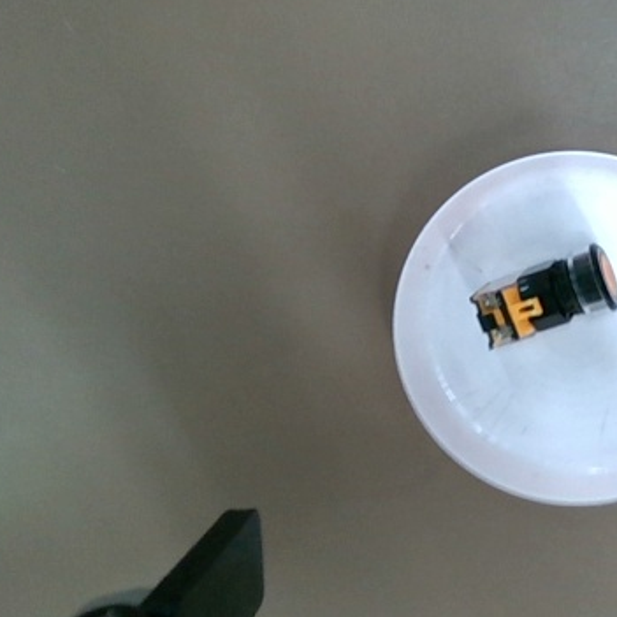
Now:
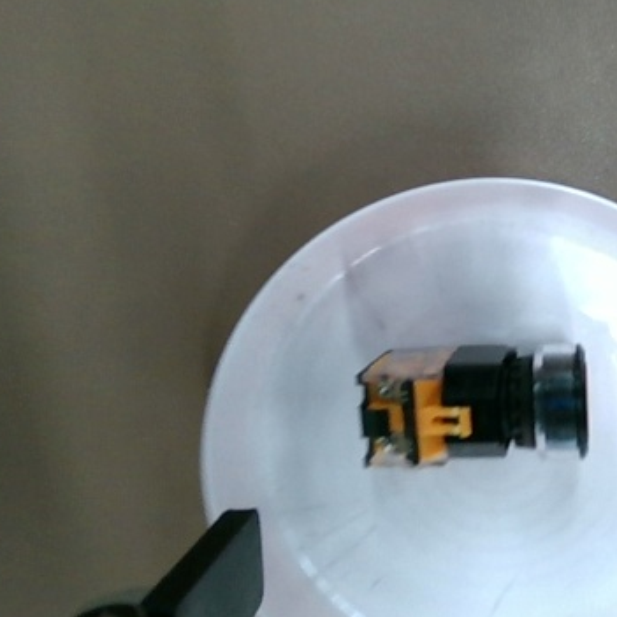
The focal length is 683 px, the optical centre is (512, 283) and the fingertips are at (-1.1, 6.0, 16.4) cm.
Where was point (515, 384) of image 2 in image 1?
[560, 277]
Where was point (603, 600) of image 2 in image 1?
out of view
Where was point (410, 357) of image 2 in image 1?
[499, 281]
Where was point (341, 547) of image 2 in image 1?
[497, 412]
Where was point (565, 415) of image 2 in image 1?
[592, 287]
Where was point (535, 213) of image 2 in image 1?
[549, 172]
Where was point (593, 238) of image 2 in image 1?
[591, 177]
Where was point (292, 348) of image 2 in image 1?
[431, 299]
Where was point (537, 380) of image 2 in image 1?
[571, 272]
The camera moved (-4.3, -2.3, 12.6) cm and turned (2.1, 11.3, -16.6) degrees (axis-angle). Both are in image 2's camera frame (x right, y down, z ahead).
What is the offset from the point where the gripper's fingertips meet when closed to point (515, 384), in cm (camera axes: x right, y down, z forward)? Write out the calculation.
In image 1: (560, 277)
Lens distortion: small
Without the rotation = (560, 277) rotated by (-2.1, -11.3, 16.6) degrees = (423, 296)
Shift in x = 423 - 515 = -92 px
Pixels from centre = 423 - 512 = -89 px
Depth = (focal length * move right - pixels from centre * move ahead) / shift = (683 * (-4.3) - (-89) * 12.6) / (-92) = (-2936.9 - (-1121.4)) / (-92) = -1815.5 / (-92) = 19.7 cm
Right of the camera = (x - centre x) * depth / focal length = (515 - 512) * 19.7 / 683 = 0.1 cm
Down from the camera = (y - centre y) * depth / focal length = (384 - 283) * 19.7 / 683 = 2.9 cm
Offset = (right, down, depth) - fingertips = (0.1, 2.9, 19.7) - (-1.1, 6.0, 16.4) = (1.2, -3.1, 3.3) cm
Between the fingers? no
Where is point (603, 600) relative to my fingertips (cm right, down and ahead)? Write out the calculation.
In image 1: out of view, so can't triangulate
Depth ≈ 23.7 cm
Right of the camera = (x - centre x) * depth / focal length = (603 - 512) * 23.7 / 683 = 3.2 cm
Down from the camera = (y - centre y) * depth / focal length = (600 - 283) * 23.7 / 683 = 11.0 cm
Offset = (right, down, depth) - fingertips = (3.2, 11.0, 23.7) - (-1.1, 6.0, 16.4) = (4.3, 5.0, 7.3) cm
Between the fingers? no
